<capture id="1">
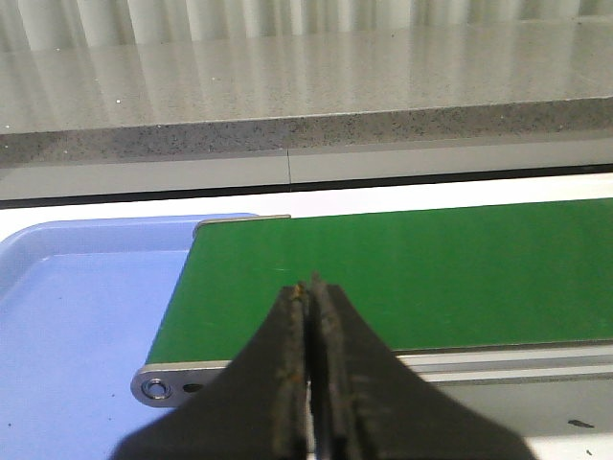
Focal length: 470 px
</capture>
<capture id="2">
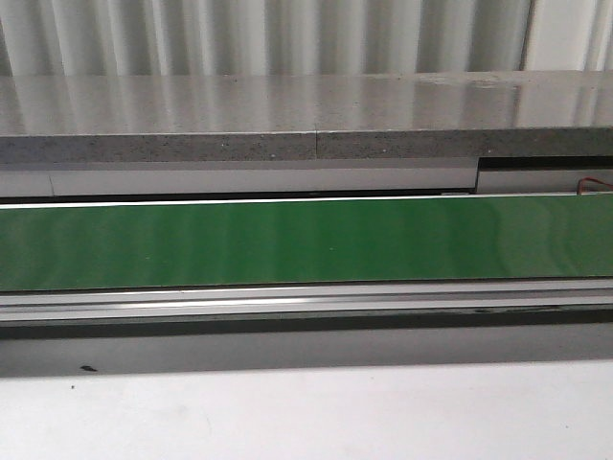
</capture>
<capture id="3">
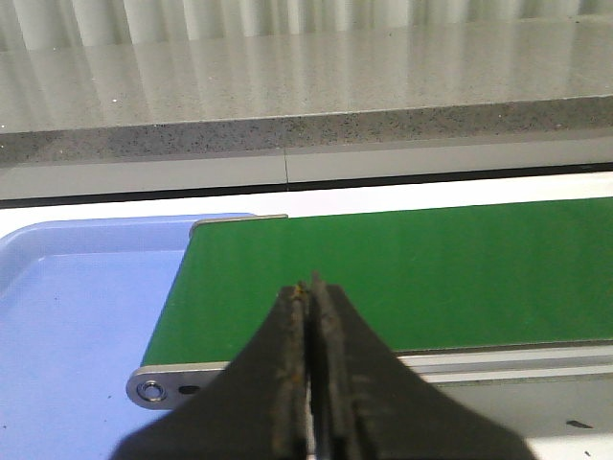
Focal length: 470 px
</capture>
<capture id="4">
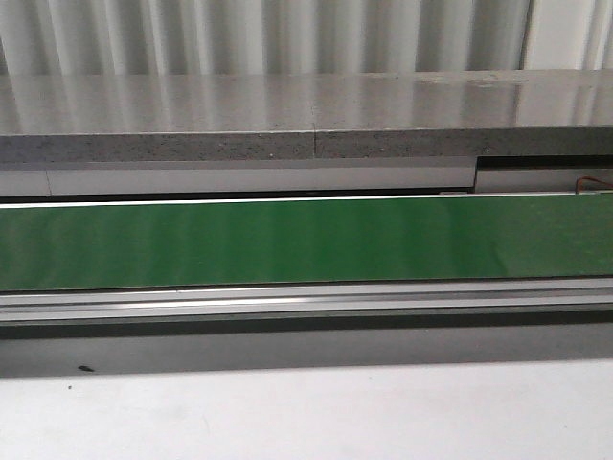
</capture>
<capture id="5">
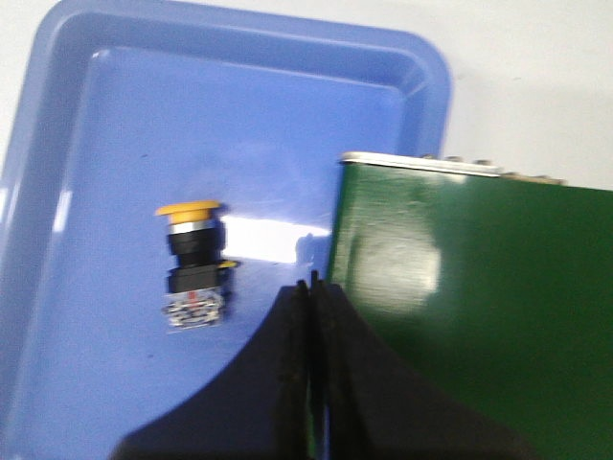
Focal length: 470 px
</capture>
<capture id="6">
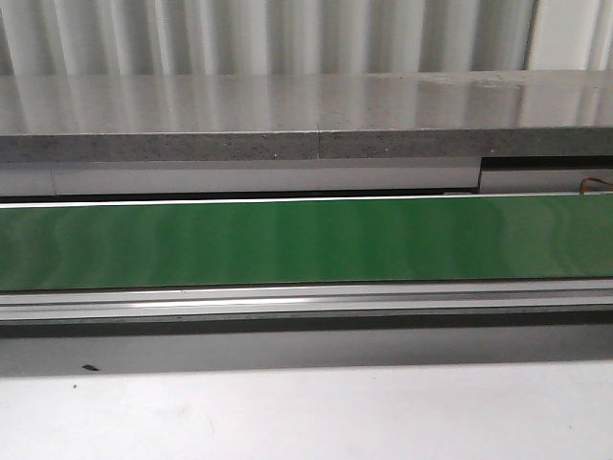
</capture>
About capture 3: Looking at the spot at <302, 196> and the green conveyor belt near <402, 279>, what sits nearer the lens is the green conveyor belt near <402, 279>.
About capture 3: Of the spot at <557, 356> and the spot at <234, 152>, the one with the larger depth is the spot at <234, 152>.
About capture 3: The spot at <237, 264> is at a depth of thirty-two centimetres.
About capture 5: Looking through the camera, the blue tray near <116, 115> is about thirty-one centimetres away.
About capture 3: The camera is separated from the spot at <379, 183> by fifty-six centimetres.
